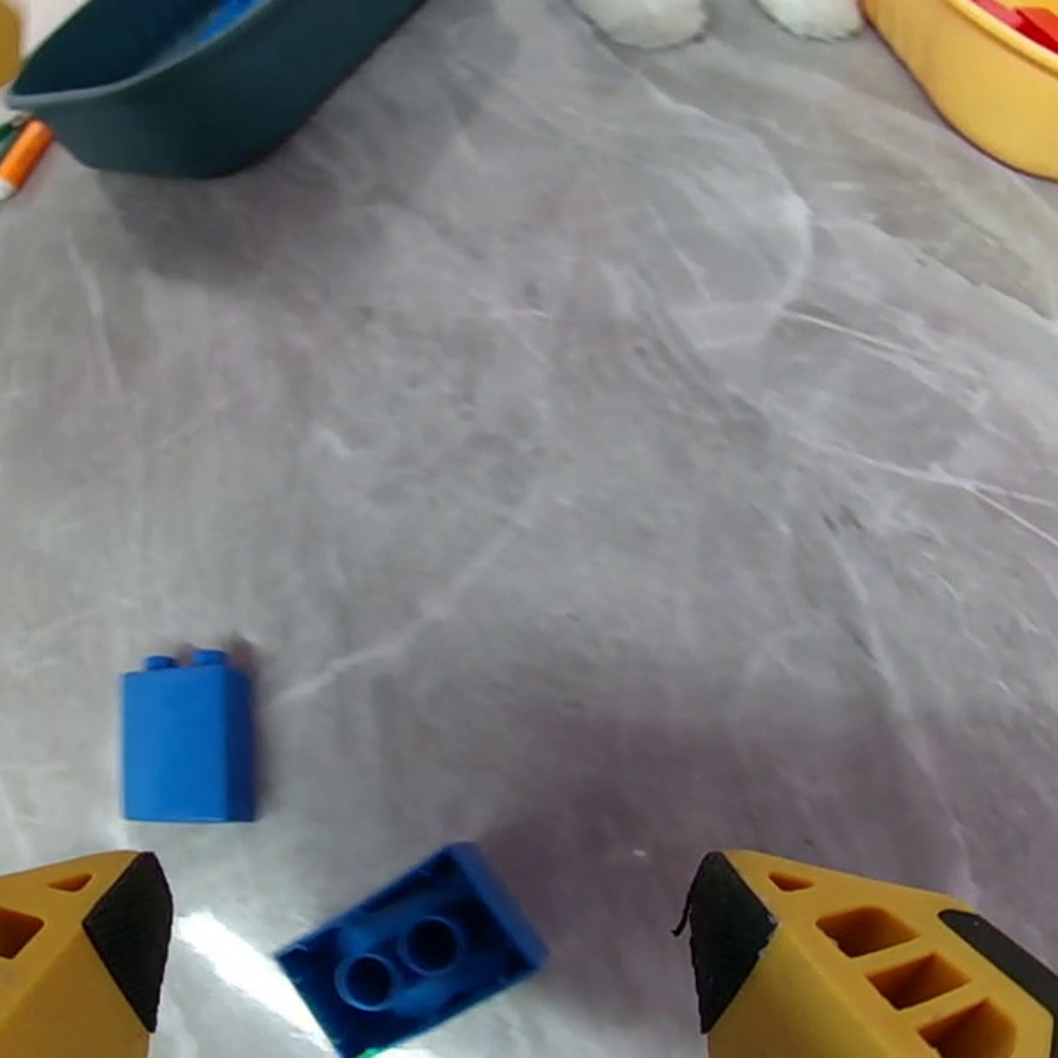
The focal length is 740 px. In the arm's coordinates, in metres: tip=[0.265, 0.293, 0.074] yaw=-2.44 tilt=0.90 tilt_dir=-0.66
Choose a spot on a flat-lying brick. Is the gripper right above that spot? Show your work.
Flat-lying brick: pixel (188, 750)
Spot straight below the gripper: (500, 872)
Offset right in the image ≈ -0.073 m
Offset up in the image ≈ 0.026 m
Image right, in the arm's axes = (cos(yaw), sin(yaw)) = (cos(-2.44), sin(-2.44)) = (-0.764, -0.645)
Image up, in the arm's axes = (-sin(yaw), cos(yaw)) = (0.645, -0.764)
Move = offset right * image right + offset up * image up = -0.073 * (-0.764, -0.645) + 0.026 * (0.645, -0.764) = (0.073, 0.027) m
Target = tip + move = (0.265, 0.293) + (0.073, 0.027) = (0.338, 0.320) m
Distance to move = sqrt(0.073^2 + 0.027^2) = 0.078 m
Lined up (within 0.02 m)? 0.078 >= 0.02, so no
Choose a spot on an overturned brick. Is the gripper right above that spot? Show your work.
Overturned brick: pixel (411, 950)
Spot straight below the gripper: (500, 872)
Offset right in the image ≈ -0.017 m
Offset up in the image ≈ -0.017 m
Image right, in the arm's axes = (cos(yaw), sin(yaw)) = (cos(-2.44), sin(-2.44)) = (-0.764, -0.645)
Image up, in the arm's axes = (-sin(yaw), cos(yaw)) = (0.645, -0.764)
Move = offset right * image right + offset up * image up = -0.017 * (-0.764, -0.645) + (-0.017) * (0.645, -0.764) = (0.002, 0.024) m
Target = tip + move = (0.265, 0.293) + (0.002, 0.024) = (0.267, 0.317) m
Distance to move = sqrt(0.002^2 + 0.024^2) = 0.024 m
Lined up (within 0.02 m)? 0.024 >= 0.02, so no
